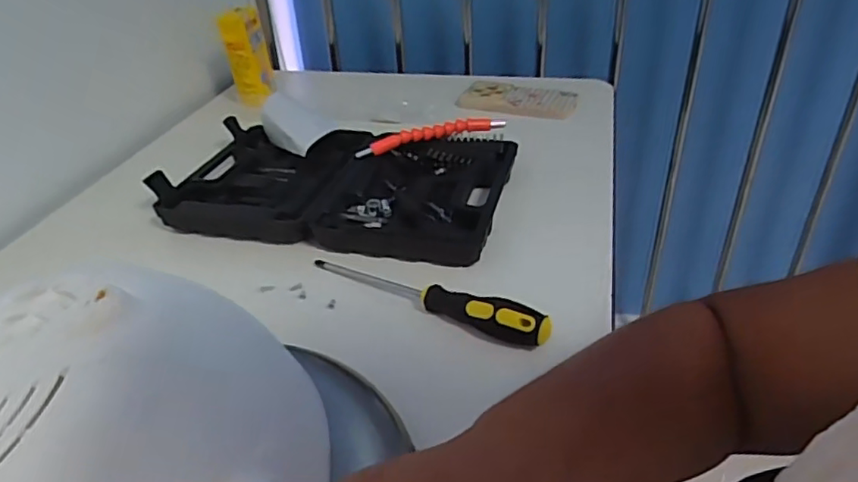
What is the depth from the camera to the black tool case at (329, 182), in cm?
64.2
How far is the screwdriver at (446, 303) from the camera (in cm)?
48.8
